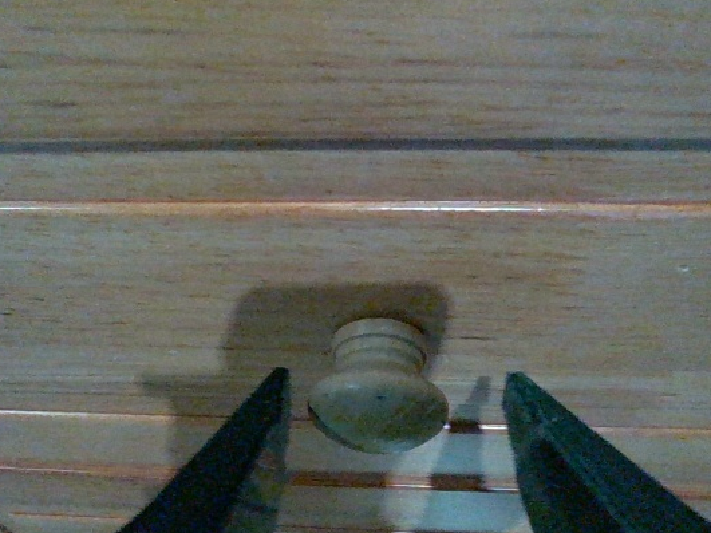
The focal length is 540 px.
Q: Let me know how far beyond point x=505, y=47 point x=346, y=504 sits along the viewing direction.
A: by 100 mm
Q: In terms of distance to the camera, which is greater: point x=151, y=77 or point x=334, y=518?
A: It's point x=334, y=518.
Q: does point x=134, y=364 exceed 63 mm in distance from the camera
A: yes
